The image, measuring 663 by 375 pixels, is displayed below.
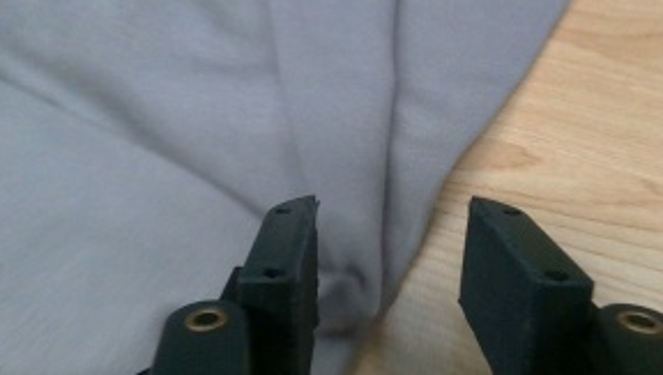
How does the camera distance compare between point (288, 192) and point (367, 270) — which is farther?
point (288, 192)

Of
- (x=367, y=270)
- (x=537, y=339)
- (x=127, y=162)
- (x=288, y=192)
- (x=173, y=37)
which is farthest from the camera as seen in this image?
(x=173, y=37)

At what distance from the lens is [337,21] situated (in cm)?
18.2

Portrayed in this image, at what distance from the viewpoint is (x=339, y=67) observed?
169 millimetres

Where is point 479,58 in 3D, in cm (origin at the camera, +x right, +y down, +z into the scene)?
(5.0, -4.3, 17.0)

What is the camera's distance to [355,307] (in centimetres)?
11.1

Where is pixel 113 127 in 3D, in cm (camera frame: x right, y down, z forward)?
(-7.6, -2.1, 17.8)

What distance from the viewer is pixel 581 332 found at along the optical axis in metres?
0.07

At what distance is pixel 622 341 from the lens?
61 mm

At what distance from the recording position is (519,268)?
7.3 centimetres

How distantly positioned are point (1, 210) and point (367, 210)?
0.391 feet

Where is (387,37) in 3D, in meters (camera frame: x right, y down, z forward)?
(0.020, -0.051, 0.175)

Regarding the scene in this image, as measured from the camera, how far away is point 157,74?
189mm

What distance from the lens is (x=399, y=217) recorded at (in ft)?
0.42

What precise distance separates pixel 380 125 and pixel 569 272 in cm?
8.6

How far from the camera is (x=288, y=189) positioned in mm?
143

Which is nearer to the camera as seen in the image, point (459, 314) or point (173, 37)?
point (459, 314)

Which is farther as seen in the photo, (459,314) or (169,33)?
(169,33)

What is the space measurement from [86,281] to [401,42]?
0.410ft

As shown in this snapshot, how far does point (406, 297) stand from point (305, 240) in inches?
1.97

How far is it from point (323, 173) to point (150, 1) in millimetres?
130

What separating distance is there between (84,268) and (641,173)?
156 millimetres

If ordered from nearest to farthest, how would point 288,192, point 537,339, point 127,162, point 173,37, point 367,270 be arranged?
point 537,339 < point 367,270 < point 288,192 < point 127,162 < point 173,37
